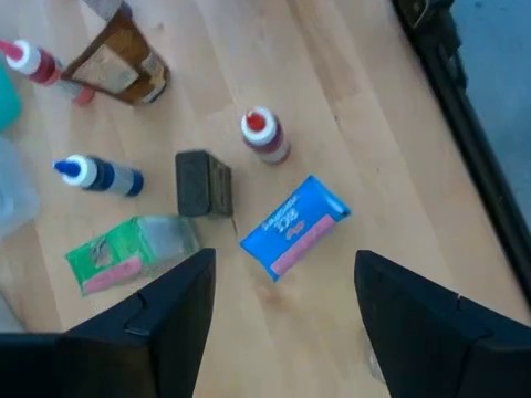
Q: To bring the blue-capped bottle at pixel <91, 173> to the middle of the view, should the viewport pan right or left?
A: left
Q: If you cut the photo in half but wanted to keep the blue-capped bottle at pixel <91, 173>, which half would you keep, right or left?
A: left
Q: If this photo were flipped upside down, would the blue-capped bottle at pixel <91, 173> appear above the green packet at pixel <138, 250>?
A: no
